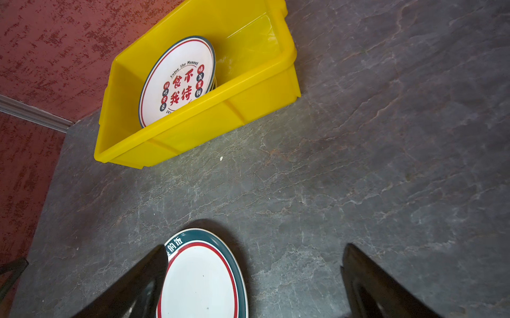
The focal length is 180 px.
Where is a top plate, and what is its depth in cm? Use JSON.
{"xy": [181, 75], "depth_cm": 36.3}
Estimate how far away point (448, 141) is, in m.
0.19
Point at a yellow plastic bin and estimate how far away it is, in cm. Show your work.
Position in the image: (245, 28)
Edges: (162, 19), (215, 136)
Size in pixels = √((215 − 162)² + (136 − 19)²) = 128 px
True size ≈ 24.8 cm
Depth = focal length × true size / size in pixels = 180 × 24.8 / 128 = 34.9 cm
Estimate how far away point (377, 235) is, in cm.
19.6
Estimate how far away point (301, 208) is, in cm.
23.7
